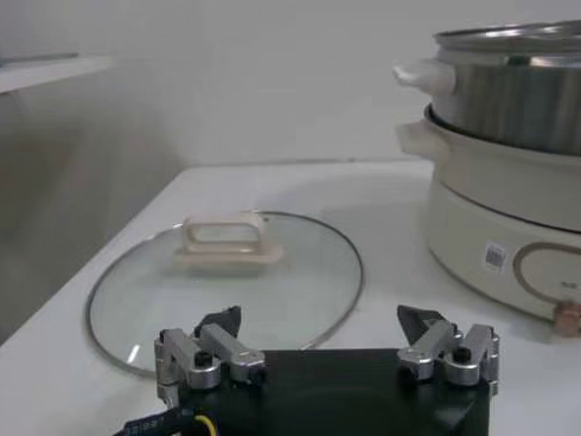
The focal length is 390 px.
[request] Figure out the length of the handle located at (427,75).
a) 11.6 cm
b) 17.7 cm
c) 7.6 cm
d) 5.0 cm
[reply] d)
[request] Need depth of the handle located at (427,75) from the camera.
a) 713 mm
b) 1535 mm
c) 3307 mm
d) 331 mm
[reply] d)
